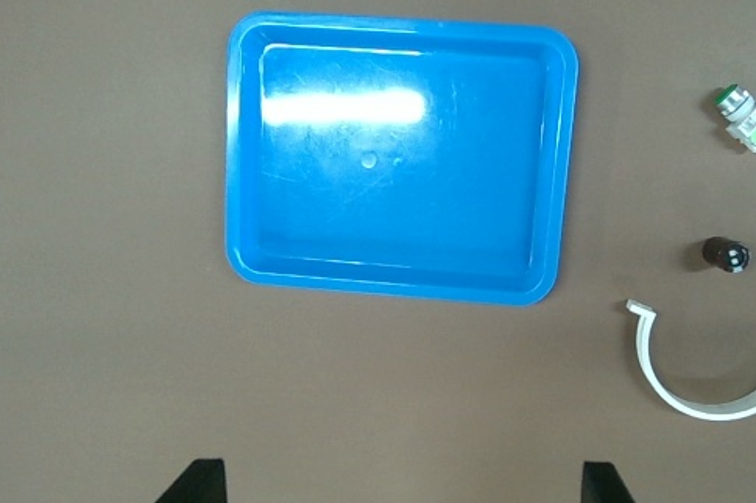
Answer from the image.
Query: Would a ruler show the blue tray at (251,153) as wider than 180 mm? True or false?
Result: True
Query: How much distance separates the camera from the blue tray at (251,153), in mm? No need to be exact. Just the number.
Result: 611
